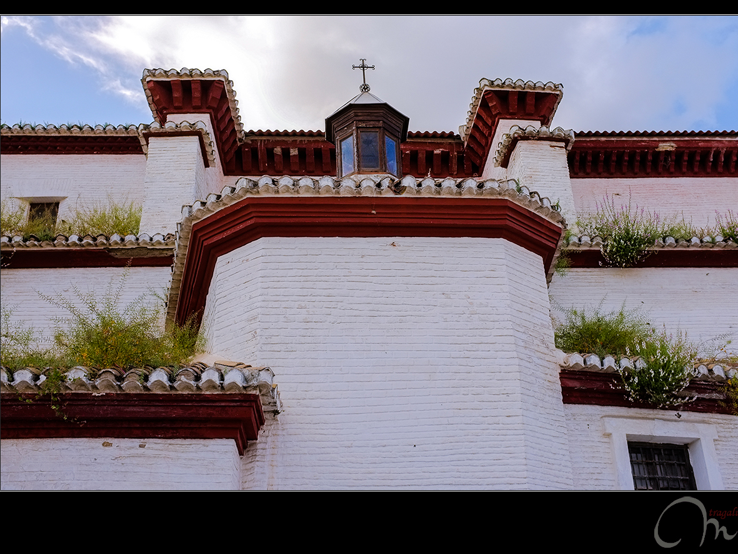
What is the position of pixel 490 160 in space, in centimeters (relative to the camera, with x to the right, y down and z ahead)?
(206, -198, 1355)

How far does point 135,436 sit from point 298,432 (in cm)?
131

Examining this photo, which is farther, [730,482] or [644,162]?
[644,162]

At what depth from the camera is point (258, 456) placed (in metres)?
6.34

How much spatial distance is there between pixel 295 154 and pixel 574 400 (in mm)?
7646

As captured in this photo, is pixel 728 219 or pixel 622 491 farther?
pixel 728 219

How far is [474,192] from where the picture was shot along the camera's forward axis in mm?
7547

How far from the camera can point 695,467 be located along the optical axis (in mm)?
7293

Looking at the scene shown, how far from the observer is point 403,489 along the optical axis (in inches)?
240

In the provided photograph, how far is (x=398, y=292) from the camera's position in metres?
7.29

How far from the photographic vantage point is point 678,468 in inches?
289

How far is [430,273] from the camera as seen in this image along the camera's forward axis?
7.41 metres

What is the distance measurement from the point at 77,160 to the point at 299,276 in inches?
317

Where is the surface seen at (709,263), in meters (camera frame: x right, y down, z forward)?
(4.57, -0.18, 10.70)

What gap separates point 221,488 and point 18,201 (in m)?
9.37

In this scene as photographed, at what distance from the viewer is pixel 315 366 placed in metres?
6.86

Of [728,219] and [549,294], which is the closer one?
[549,294]

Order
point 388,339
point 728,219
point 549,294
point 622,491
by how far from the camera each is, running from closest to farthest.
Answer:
point 622,491
point 388,339
point 549,294
point 728,219

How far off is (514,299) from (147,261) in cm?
557

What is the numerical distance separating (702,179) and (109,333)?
10716mm

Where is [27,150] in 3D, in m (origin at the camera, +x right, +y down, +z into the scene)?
(-5.89, -2.18, 13.82)

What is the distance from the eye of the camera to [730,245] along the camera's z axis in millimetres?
10588

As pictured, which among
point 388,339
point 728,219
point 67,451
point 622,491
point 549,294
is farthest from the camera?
point 728,219
